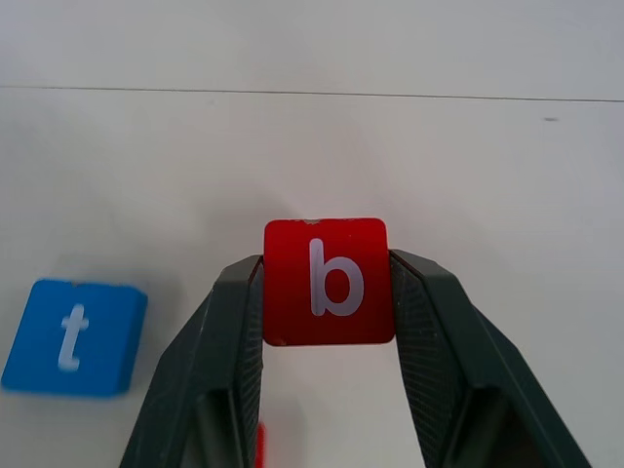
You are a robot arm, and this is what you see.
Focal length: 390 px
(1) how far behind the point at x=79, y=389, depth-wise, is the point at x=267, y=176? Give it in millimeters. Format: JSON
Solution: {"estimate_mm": 46}
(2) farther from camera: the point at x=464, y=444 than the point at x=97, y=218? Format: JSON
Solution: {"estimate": false}
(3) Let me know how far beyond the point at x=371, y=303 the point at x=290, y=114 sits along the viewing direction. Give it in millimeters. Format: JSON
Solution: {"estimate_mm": 71}
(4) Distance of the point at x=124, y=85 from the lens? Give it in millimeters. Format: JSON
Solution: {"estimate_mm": 165}
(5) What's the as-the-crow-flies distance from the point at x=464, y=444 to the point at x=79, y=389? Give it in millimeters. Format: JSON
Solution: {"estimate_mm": 100}
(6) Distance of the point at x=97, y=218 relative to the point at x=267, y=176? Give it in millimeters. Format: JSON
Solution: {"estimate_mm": 65}
